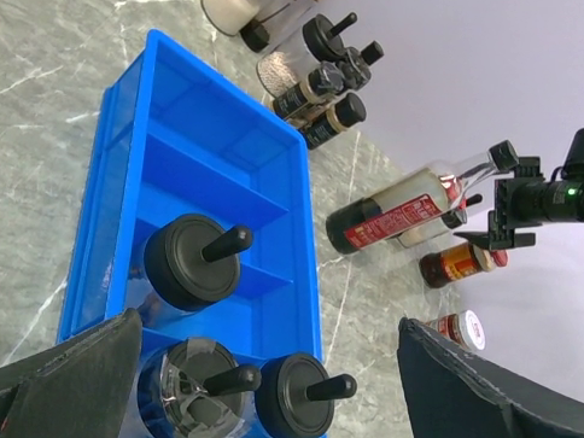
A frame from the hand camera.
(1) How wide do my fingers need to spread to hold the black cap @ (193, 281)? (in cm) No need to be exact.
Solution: My estimate is 6 cm.
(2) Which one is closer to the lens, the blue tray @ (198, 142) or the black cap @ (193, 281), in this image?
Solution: It looks like the black cap is nearer.
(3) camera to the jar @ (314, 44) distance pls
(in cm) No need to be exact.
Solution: Roughly 61 cm from the viewpoint.
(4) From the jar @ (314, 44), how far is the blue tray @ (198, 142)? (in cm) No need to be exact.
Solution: 22 cm
